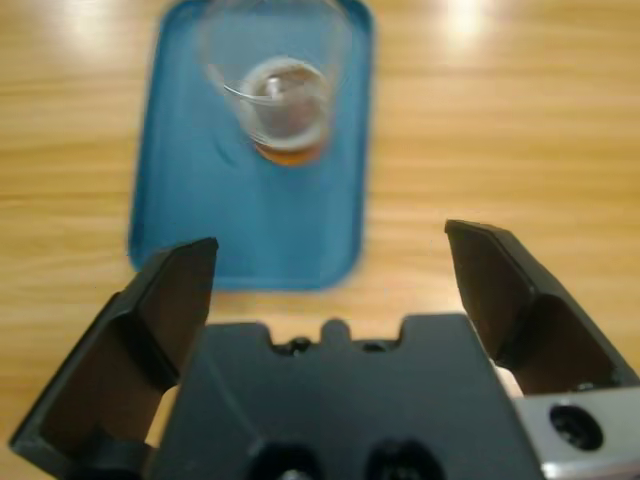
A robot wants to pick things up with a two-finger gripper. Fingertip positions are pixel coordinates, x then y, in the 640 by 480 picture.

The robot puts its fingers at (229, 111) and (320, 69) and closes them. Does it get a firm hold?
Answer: Yes

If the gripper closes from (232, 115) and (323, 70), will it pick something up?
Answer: Yes

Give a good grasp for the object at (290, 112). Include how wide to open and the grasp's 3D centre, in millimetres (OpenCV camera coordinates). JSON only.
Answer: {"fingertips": [[229, 115], [336, 86]], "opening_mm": 82, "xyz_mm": [-32, -117, 220]}

